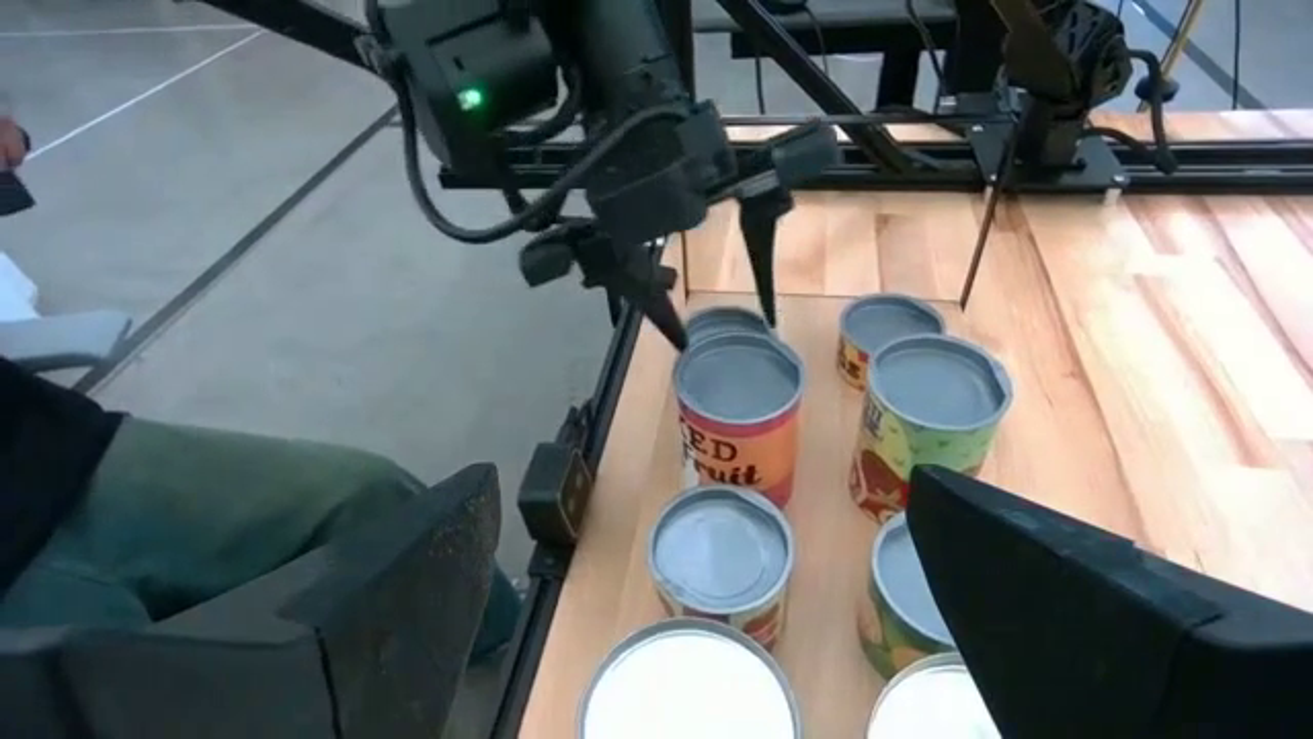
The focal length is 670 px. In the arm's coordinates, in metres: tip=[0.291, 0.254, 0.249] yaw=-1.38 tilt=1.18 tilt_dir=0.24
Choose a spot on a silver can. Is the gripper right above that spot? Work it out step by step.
Silver can: at (690, 684)
Going straight down, the gripper lands: below the picture
Gap right in the picture ~ -0.013 m
Gap up in the picture ~ 0.023 m
Picture right, in the arm's axes = (cos(yaw), sin(yaw)) = (cos(-1.38), sin(-1.38)) = (0.190, -0.982)
Picture up, in the arm's axes = (-sin(yaw), cos(yaw)) = (0.982, 0.190)
Move = gap right * picture right + gap up * picture up = -0.013 * (0.190, -0.982) + 0.023 * (0.982, 0.190) = (0.020, 0.017) m
New position = tip + move = (0.291, 0.254) + (0.020, 0.017) = (0.311, 0.271) m
Distance to move = sqrt(0.020**2 + 0.017**2) = 0.026 m
Lined up (within 0.02 m)? 0.026 >= 0.02, so no
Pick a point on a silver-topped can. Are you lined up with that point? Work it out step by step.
Silver-topped can: at (723, 536)
Going straight down, the gripper lands: below the picture
Gap right in the picture ~ 0.002 m
Gap up in the picture ~ 0.105 m
Picture right, in the arm's axes = (cos(yaw), sin(yaw)) = (cos(-1.38), sin(-1.38)) = (0.190, -0.982)
Picture up, in the arm's axes = (-sin(yaw), cos(yaw)) = (0.982, 0.190)
Move = gap right * picture right + gap up * picture up = 0.002 * (0.190, -0.982) + 0.105 * (0.982, 0.190) = (0.103, 0.018) m
New position = tip + move = (0.291, 0.254) + (0.103, 0.018) = (0.394, 0.272) m
Distance to move = sqrt(0.103**2 + 0.018**2) = 0.105 m
Lined up (within 0.02 m)? 0.105 >= 0.02, so no
